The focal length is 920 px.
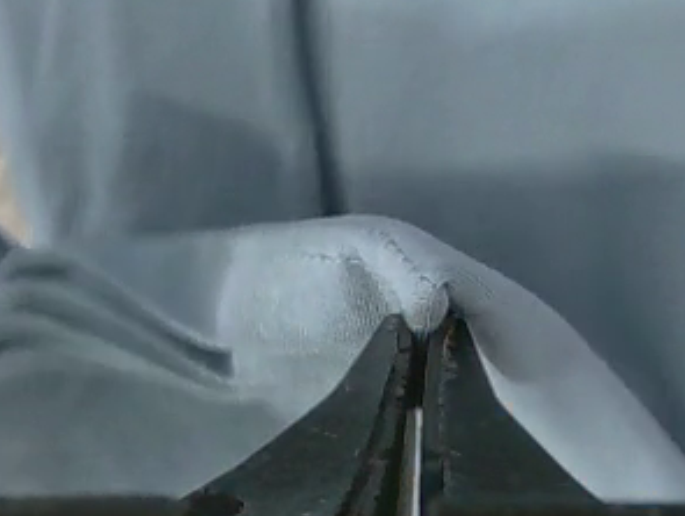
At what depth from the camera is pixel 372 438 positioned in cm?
9.4

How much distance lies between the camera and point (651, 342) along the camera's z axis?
0.678 ft

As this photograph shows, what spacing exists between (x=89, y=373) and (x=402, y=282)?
0.270 feet

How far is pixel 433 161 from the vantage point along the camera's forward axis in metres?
0.22

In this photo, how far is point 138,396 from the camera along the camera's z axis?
205mm

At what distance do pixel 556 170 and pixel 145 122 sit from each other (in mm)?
131

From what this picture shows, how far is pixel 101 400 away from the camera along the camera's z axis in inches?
7.99

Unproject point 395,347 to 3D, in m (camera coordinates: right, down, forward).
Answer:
(0.008, 0.012, 0.126)

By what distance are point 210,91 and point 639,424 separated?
145 millimetres

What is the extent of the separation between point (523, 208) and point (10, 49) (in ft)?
0.59

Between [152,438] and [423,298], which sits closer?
[423,298]

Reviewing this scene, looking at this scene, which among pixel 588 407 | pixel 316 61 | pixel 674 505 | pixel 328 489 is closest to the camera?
pixel 674 505

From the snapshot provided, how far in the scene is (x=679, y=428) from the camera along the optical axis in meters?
0.21

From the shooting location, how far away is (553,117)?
0.20 metres

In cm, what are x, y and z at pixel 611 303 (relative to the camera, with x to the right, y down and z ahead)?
(6.3, 1.1, 20.9)

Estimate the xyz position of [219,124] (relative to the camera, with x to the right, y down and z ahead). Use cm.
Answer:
(-3.4, -3.7, 26.0)

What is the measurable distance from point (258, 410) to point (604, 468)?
3.01 inches

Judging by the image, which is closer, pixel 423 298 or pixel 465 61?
pixel 423 298

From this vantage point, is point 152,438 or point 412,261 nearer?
point 412,261

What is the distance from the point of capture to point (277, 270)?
0.633 ft

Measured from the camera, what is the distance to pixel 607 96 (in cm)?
19.4

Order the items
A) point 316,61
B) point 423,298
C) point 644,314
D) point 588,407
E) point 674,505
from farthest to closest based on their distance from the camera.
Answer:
point 316,61 → point 644,314 → point 588,407 → point 423,298 → point 674,505

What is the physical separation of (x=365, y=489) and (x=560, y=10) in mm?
140
